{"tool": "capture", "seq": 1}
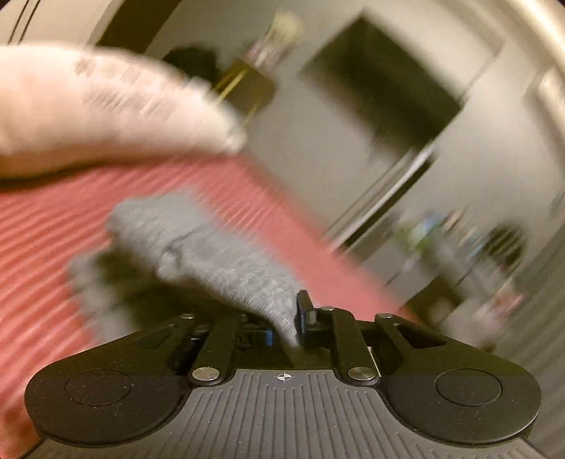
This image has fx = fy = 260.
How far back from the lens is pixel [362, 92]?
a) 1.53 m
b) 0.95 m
a)
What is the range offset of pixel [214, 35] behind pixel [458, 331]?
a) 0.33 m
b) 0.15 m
a)
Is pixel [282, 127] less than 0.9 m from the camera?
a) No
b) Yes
a)
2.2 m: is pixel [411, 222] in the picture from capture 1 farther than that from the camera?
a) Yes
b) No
b)
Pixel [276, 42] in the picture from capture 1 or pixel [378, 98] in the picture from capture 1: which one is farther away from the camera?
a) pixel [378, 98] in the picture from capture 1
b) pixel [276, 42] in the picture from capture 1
a)
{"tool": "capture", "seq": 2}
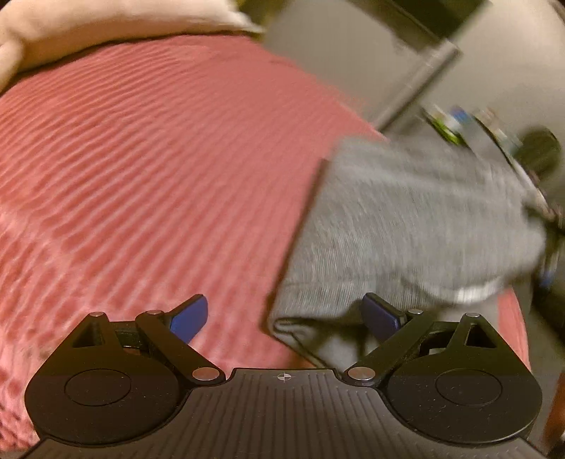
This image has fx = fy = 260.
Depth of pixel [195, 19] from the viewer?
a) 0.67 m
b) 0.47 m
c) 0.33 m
c)
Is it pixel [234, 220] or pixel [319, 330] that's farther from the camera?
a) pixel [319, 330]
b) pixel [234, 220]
b)
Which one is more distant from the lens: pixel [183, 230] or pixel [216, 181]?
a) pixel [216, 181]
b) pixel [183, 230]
a)
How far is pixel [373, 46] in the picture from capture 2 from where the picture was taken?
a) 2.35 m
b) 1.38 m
b)
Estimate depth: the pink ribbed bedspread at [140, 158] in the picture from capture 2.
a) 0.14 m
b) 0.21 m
b)
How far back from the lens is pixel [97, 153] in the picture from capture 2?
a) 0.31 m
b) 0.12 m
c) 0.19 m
c)
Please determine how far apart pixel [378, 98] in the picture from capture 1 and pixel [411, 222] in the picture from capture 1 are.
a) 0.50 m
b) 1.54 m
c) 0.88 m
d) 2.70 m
c)
